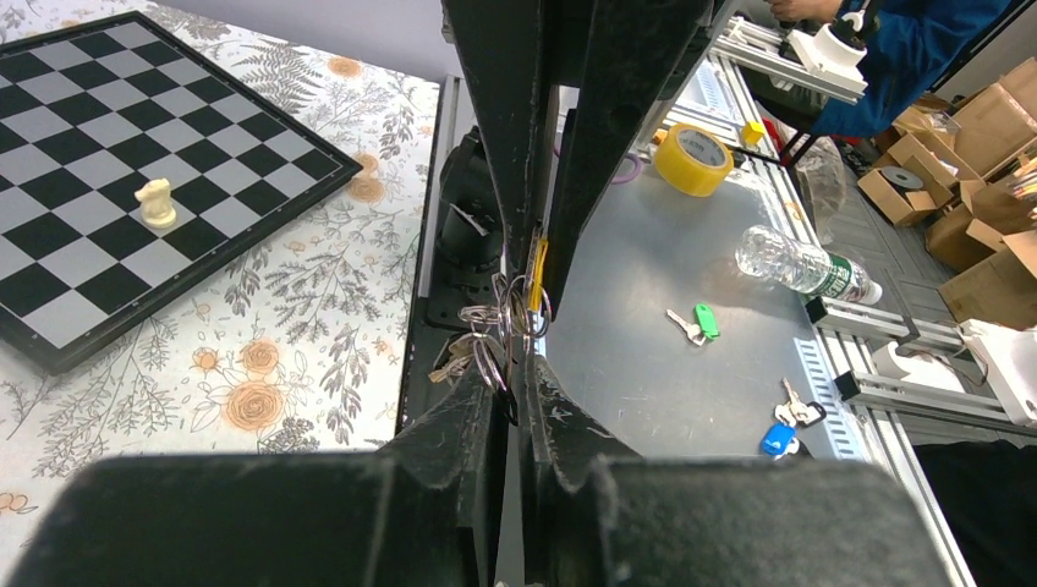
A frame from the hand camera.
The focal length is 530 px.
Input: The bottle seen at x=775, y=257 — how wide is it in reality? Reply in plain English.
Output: To grasp the bottle seen at x=775, y=257, the gripper must open about 6.1 centimeters.
